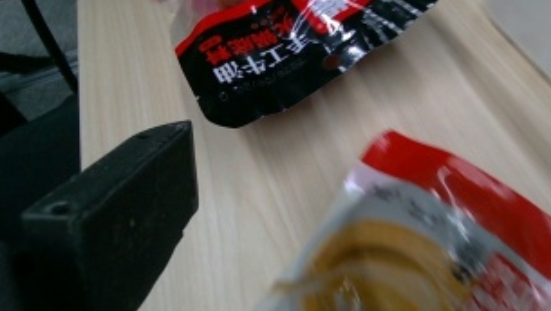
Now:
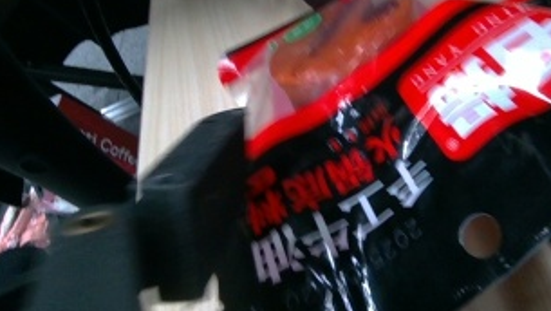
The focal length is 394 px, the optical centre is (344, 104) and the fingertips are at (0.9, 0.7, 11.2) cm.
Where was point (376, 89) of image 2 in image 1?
out of view
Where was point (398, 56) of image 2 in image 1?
out of view
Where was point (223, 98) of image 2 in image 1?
[153, 11]
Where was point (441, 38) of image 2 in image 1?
out of view
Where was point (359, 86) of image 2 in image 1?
out of view
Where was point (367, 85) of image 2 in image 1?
out of view
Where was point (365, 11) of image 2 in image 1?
out of view
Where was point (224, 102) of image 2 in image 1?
[155, 14]
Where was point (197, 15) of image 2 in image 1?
out of view
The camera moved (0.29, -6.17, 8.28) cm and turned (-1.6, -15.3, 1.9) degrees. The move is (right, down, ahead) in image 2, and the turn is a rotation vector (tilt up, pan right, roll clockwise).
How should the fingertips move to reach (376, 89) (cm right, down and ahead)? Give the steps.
Match in image 1: out of view, so can't triangulate
Depth ≈ 10.4 cm
Right of the camera = (x - centre x) × depth / focal length = (376 - 344) × 10.4 / 394 = 0.8 cm
Down from the camera = (y - centre y) × depth / focal length = (89 - 104) × 10.4 / 394 = -0.4 cm
From the fingertips = (right, down, depth) - fingertips = (0.8, -0.4, 10.4) - (0.9, 0.7, 11.2) = (-0.1, -1.1, -0.8) cm
Between the fingers? maybe
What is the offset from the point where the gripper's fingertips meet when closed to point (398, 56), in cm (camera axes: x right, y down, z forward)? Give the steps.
Match in image 1: out of view, so can't triangulate
Depth ≈ 12.4 cm
Right of the camera = (x - centre x) × depth / focal length = (398 - 344) × 12.4 / 394 = 1.7 cm
Down from the camera = (y - centre y) × depth / focal length = (56 - 104) × 12.4 / 394 = -1.5 cm
From the fingertips = (right, down, depth) - fingertips = (1.7, -1.5, 12.4) - (0.9, 0.7, 11.2) = (0.8, -2.2, 1.2) cm
Between the fingers? no
